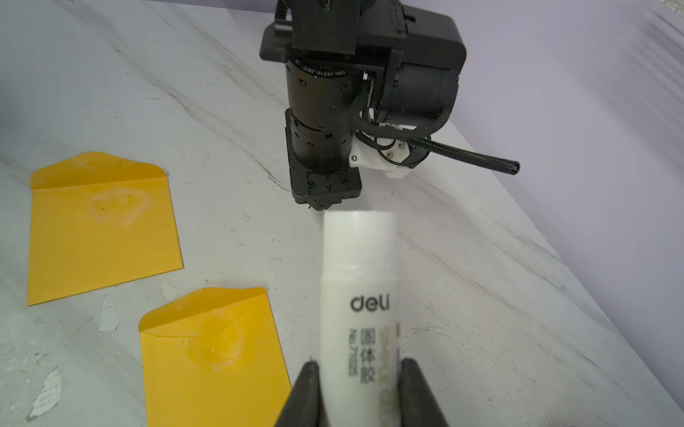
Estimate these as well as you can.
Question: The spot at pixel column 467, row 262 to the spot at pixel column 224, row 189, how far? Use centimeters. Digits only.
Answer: 35.8

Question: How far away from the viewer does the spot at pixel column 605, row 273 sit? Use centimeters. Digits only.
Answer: 47.6

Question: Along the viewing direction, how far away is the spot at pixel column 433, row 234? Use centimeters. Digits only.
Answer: 43.8

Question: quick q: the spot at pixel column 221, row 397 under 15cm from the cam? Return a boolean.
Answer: False

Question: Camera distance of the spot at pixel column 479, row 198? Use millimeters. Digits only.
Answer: 521

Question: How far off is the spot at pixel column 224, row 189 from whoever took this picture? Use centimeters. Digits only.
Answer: 36.2

